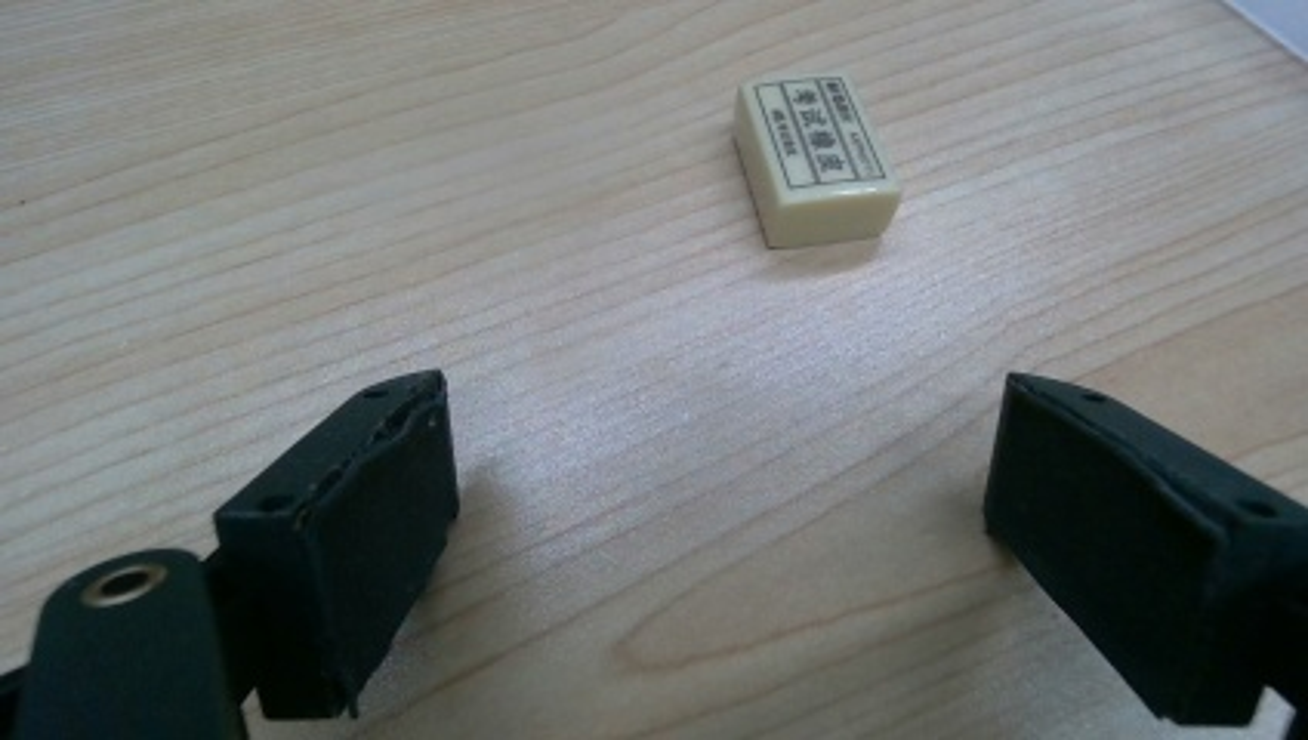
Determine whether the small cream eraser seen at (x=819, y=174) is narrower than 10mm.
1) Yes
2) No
2

